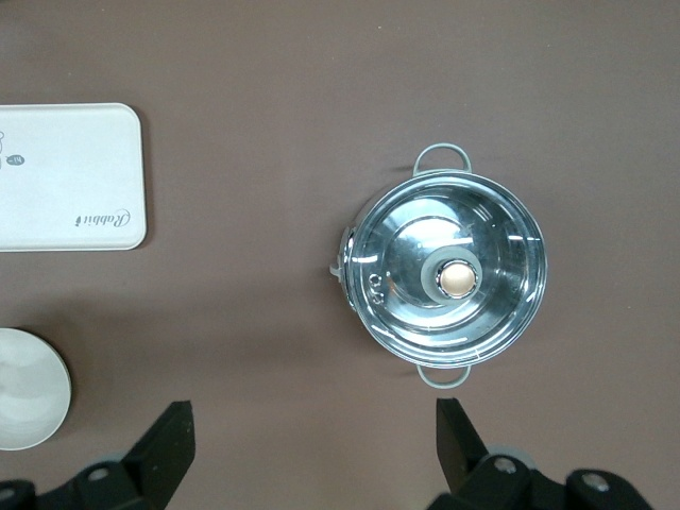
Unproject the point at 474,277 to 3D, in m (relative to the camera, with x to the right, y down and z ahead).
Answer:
(0.143, 0.023, 0.445)

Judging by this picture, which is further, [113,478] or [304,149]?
[304,149]

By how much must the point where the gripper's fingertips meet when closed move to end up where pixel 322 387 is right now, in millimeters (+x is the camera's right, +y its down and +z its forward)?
(-21, 148, 489)

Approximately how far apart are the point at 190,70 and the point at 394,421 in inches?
24.60

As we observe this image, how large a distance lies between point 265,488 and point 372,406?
0.745ft

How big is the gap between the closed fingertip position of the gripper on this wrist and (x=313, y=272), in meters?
0.474

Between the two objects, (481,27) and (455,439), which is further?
(481,27)

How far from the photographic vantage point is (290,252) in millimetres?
633

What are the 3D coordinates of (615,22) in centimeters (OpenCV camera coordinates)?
(39.3, -33.7, 58.7)

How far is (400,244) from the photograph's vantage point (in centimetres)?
58.9

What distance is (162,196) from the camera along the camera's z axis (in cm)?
62.8

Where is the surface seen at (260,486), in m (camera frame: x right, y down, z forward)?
(-0.135, 0.378, 0.673)

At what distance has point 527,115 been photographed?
603mm

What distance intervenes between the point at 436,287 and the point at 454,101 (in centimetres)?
30.7

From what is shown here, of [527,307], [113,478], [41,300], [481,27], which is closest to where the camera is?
[113,478]

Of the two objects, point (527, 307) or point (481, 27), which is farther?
point (481, 27)

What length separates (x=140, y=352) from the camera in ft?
2.148

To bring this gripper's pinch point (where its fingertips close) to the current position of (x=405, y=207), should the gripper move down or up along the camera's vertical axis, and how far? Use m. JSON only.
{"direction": "up", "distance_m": 0.127}

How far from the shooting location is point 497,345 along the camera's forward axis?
509 millimetres

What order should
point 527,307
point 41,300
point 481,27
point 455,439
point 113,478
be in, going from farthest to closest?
point 41,300
point 481,27
point 527,307
point 455,439
point 113,478

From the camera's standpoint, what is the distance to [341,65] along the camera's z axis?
603mm

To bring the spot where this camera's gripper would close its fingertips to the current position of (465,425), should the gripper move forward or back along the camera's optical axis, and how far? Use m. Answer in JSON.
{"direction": "back", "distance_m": 0.037}

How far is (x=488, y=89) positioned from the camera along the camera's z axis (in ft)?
1.971

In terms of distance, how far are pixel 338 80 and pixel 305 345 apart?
0.406 m

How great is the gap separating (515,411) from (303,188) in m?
0.484

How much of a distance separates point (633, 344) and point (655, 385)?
2.94 inches

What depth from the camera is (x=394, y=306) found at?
1.905ft
